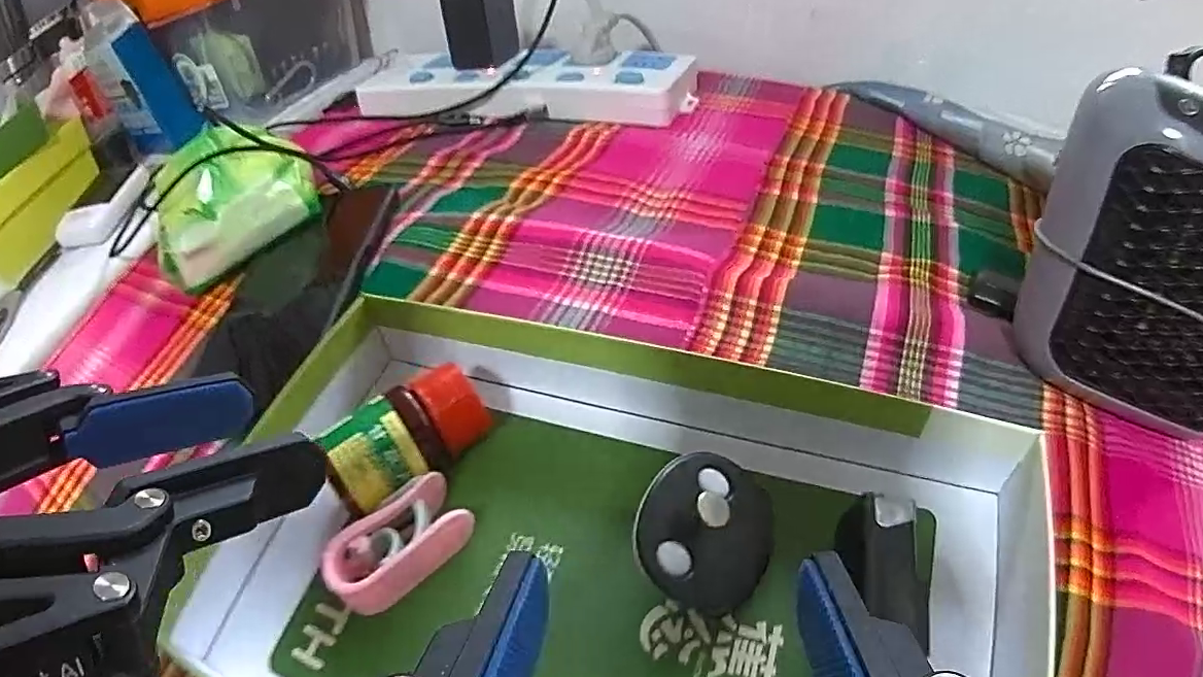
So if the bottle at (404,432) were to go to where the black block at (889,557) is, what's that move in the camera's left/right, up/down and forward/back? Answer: 0.135 m to the right; 0.031 m down; 0.029 m back
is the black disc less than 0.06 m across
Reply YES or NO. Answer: YES
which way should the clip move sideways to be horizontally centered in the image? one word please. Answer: right
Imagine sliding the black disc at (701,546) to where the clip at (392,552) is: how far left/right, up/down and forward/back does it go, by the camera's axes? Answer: 0.089 m to the left; 0.005 m down; 0.004 m forward
